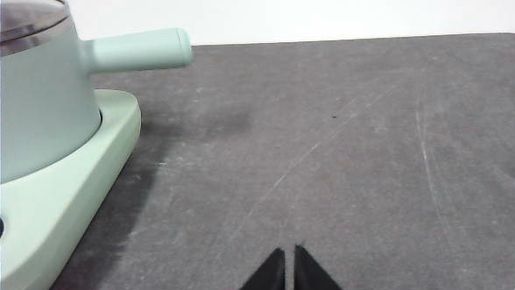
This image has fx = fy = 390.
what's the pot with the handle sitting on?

the pot is sitting on a pale green base on the table.

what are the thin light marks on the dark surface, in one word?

scratches

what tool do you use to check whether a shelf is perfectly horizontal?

a spirit level

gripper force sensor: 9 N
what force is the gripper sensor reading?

the gripper force sensor reads 9 N.

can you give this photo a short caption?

a pale green pot with a stubby handle waits at the left of a mostly empty grey tabletop.

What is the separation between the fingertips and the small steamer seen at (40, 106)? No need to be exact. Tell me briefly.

23 cm in a straight line.

